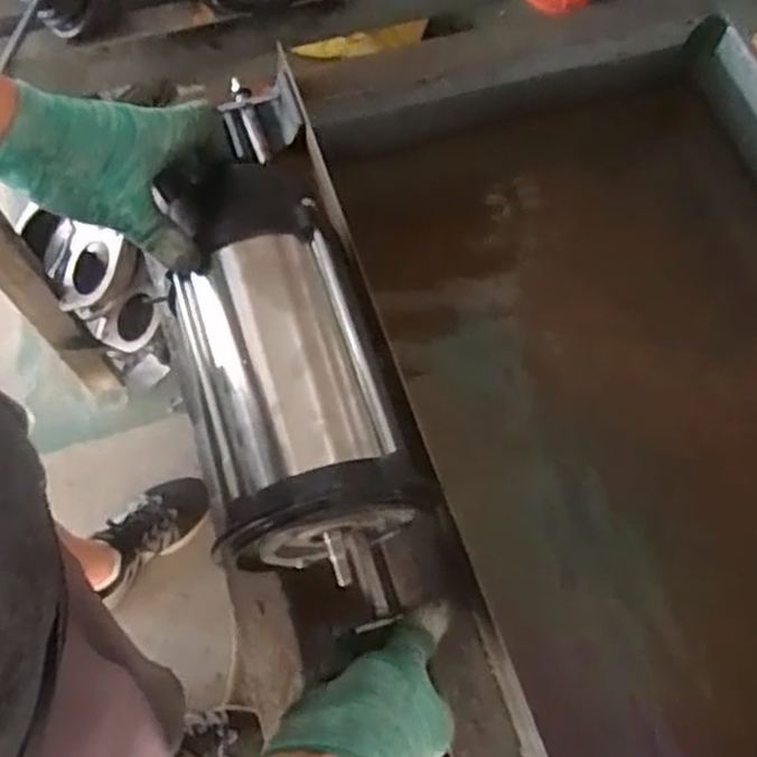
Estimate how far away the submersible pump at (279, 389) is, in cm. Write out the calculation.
Endpoints: (275, 169), (378, 616)
Physical size ≈ 29.9 cm
Apparent size = √((378 − 275)² + (616 − 169)²) = 459 px
Focal length ≈ 790 px
Distance = focal length × physical size / apparent size = 790 × 29.9 / 459 = 51.5 cm
